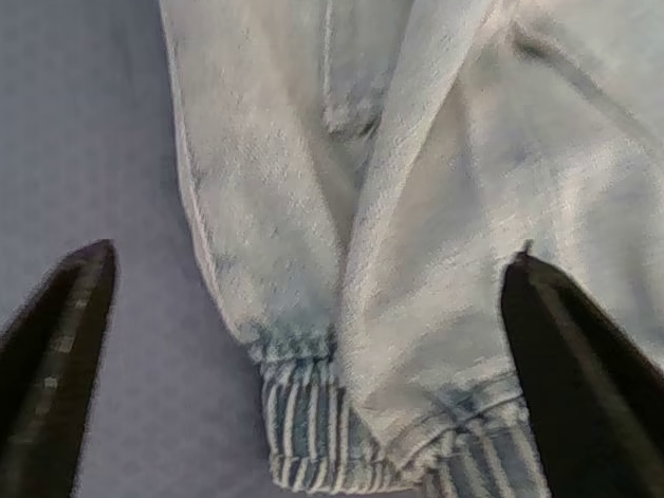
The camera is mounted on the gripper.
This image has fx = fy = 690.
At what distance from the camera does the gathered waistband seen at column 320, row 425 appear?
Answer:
8.8 inches
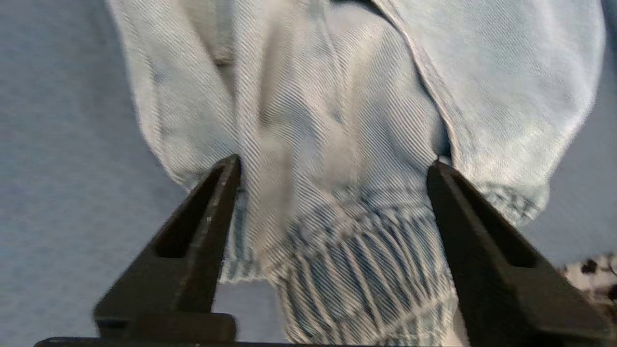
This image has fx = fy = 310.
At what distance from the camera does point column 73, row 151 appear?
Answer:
6.3 inches
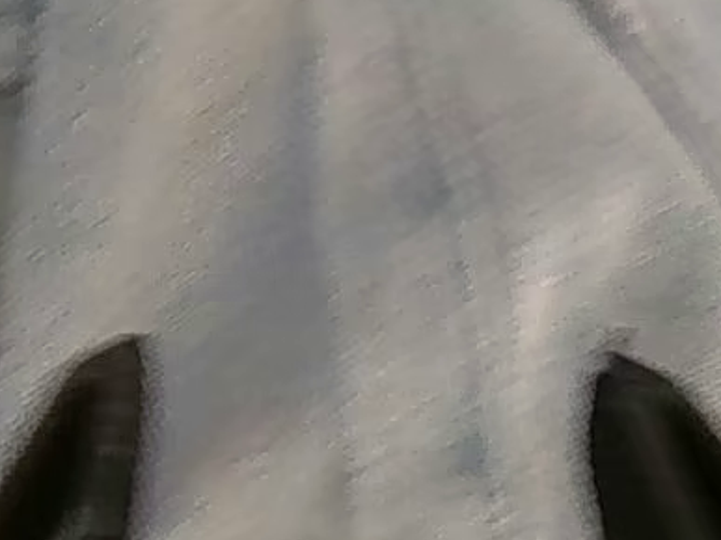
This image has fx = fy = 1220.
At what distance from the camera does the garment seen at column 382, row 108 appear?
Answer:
6.6 inches
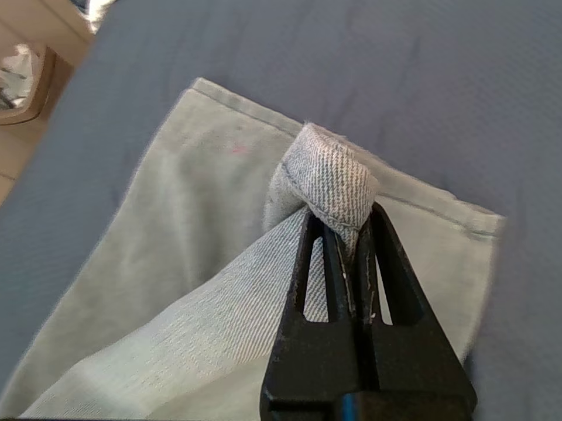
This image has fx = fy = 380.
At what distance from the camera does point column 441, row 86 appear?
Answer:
13.1 inches
